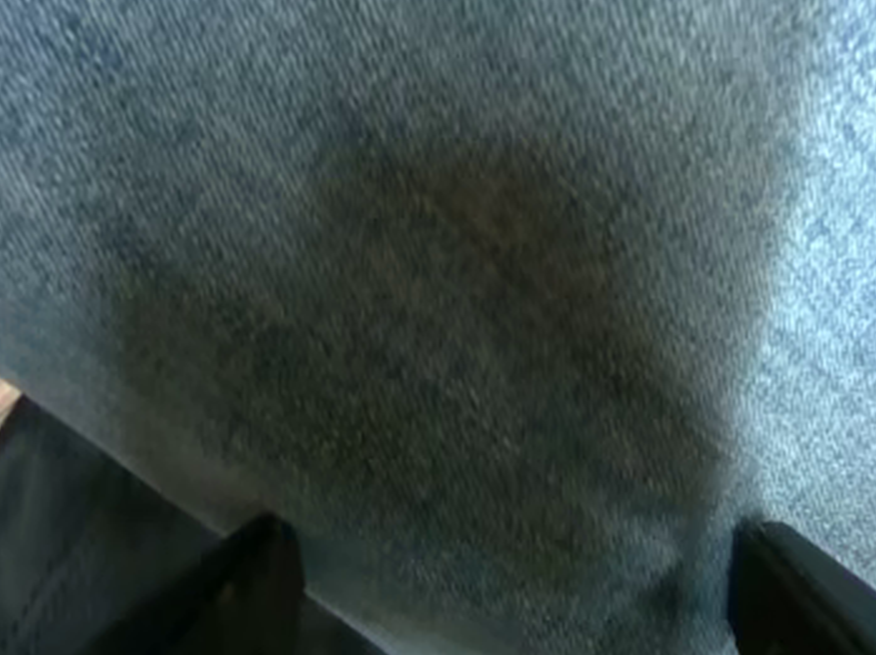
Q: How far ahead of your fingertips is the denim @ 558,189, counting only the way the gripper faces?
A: approx. 0.013 m
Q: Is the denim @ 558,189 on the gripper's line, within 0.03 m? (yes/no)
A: no
